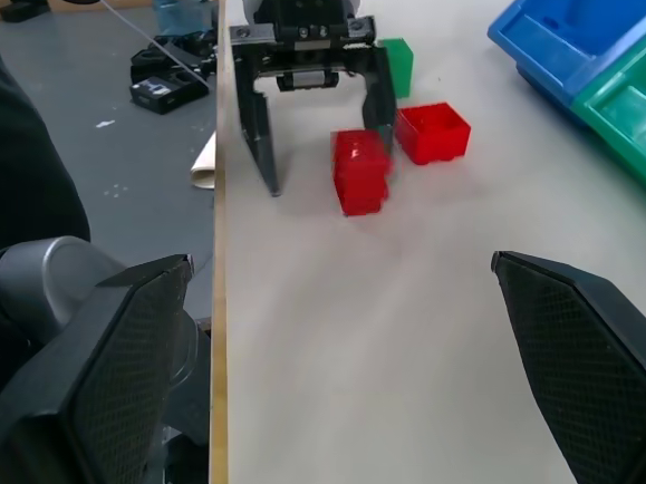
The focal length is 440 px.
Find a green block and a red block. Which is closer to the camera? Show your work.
Green block: pixel (401, 55), depth ≈ 29.7 cm
Red block: pixel (433, 133), depth ≈ 23.7 cm
Comparison: 23.7 < 29.7
Answer: red block
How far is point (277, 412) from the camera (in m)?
0.153
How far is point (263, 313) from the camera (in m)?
0.183
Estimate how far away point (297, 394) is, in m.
0.157
